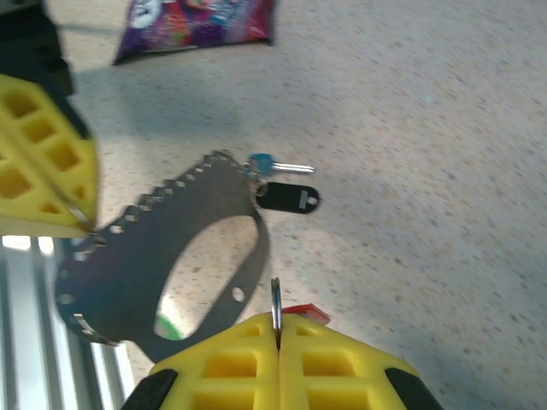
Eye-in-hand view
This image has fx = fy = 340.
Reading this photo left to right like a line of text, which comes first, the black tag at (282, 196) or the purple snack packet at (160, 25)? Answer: the purple snack packet
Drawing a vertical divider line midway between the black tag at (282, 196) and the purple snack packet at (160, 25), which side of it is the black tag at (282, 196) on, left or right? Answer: right
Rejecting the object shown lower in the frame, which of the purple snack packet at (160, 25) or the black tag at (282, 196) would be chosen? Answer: the purple snack packet
